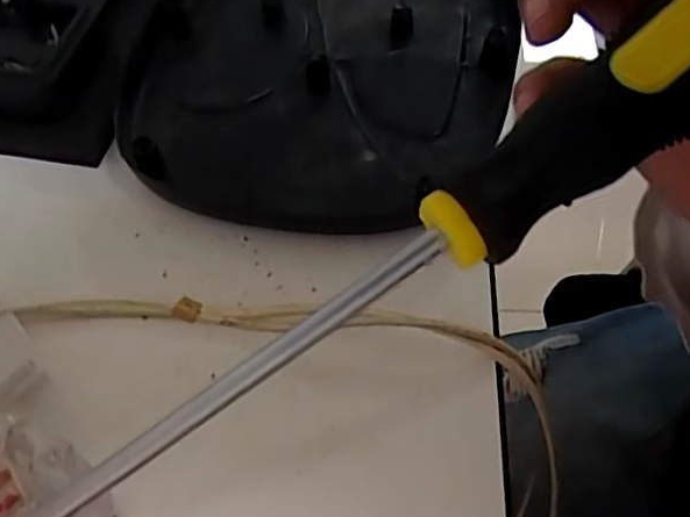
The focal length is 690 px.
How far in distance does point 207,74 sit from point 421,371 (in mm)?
192

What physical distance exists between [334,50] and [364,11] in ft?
0.11

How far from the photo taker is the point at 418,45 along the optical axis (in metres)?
0.36

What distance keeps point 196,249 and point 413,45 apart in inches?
6.23

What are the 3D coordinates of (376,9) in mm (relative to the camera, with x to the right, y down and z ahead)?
(17, -137, 379)

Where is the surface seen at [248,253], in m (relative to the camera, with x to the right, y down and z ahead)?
(-0.042, -0.002, 0.304)

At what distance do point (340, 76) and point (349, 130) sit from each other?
0.109 ft

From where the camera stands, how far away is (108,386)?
27.1cm

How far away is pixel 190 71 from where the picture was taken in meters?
0.36

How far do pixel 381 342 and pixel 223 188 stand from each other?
0.10 meters

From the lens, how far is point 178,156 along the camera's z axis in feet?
1.05

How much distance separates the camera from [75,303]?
11.39 inches

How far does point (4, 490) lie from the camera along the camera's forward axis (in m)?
0.17

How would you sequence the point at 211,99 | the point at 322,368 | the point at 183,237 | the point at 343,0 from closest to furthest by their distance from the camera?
1. the point at 322,368
2. the point at 183,237
3. the point at 211,99
4. the point at 343,0

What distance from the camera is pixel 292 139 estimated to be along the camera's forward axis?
0.34 meters

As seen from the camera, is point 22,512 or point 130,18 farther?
point 130,18

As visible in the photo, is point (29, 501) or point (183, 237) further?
point (183, 237)

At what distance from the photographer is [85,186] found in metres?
0.33

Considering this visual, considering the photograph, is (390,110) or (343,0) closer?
(390,110)

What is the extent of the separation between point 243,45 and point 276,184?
0.328 feet

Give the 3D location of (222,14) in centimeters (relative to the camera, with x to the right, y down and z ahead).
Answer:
(-6.8, -13.6, 38.4)

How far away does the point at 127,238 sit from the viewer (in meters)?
0.31

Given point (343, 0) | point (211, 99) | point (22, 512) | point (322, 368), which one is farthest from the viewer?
point (343, 0)
